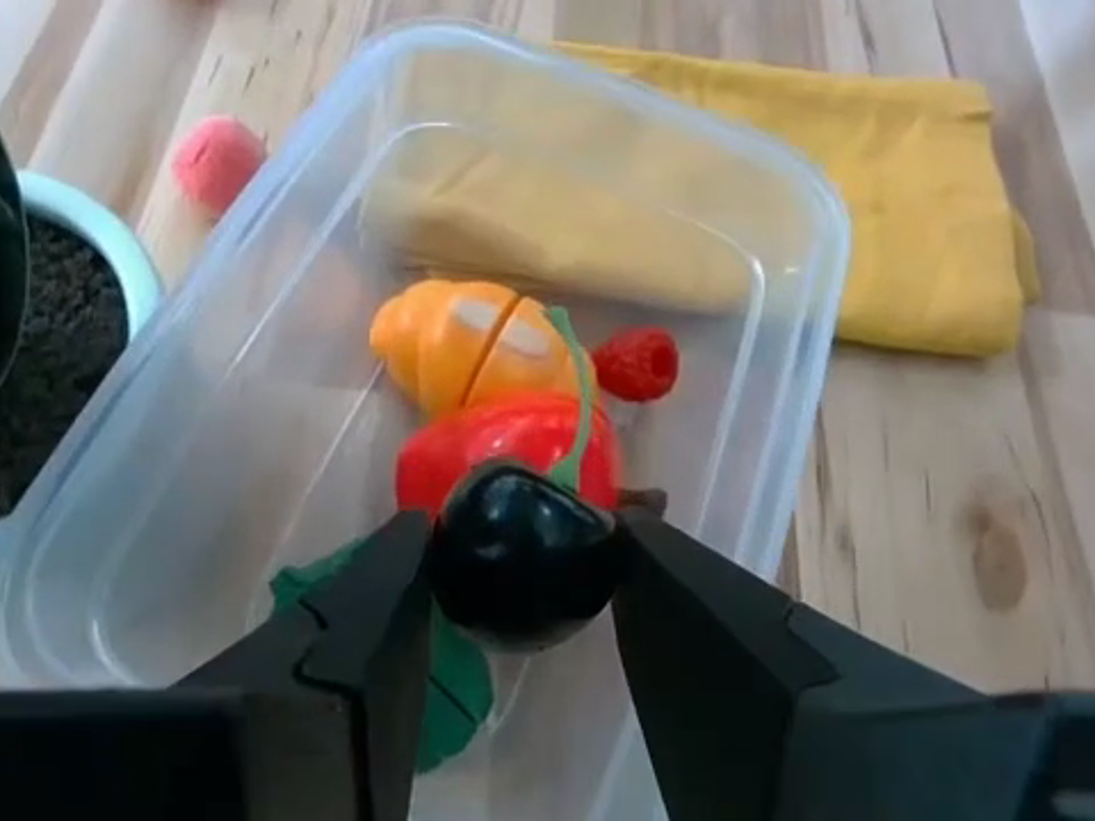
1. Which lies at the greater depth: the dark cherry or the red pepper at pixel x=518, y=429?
the red pepper
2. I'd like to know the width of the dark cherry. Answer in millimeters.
25 mm
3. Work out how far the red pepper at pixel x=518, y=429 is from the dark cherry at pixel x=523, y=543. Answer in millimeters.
82 mm
